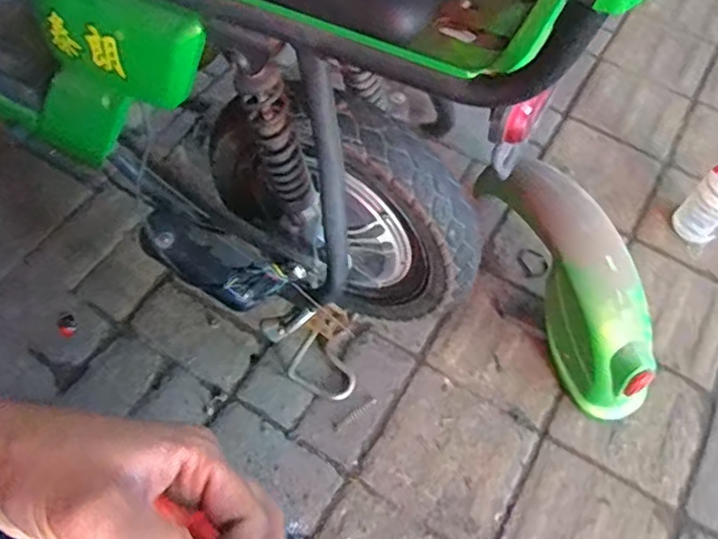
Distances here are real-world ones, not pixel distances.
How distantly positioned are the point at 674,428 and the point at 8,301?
3.267 feet

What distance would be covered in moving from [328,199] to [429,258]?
17.7 cm

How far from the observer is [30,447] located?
0.236 meters

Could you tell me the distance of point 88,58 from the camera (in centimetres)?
57.1

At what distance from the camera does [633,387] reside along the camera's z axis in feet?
2.751

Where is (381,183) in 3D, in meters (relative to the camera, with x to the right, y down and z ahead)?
(0.023, -0.086, 0.625)

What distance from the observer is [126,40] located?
1.740ft

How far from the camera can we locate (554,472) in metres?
0.861

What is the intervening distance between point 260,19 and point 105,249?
629 millimetres

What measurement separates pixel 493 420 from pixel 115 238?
2.116 ft

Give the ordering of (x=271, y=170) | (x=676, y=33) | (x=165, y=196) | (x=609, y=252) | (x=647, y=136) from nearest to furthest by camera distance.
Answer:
(x=271, y=170)
(x=165, y=196)
(x=609, y=252)
(x=647, y=136)
(x=676, y=33)

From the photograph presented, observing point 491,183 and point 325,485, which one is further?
point 491,183

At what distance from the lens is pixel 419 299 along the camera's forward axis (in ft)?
2.482

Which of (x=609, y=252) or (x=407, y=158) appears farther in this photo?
(x=609, y=252)

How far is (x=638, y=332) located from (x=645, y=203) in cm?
36.4

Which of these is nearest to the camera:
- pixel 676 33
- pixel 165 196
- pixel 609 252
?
pixel 165 196

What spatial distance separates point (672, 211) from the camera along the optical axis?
1.092 meters

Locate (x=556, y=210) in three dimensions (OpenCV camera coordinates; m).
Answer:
(0.272, -0.081, 0.867)

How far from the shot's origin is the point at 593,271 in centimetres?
80.3

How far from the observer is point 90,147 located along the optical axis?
67.2cm

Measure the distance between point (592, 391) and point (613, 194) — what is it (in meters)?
0.394

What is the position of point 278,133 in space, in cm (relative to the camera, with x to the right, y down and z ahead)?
(-7.2, -12.2, 55.5)

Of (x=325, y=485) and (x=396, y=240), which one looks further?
(x=325, y=485)
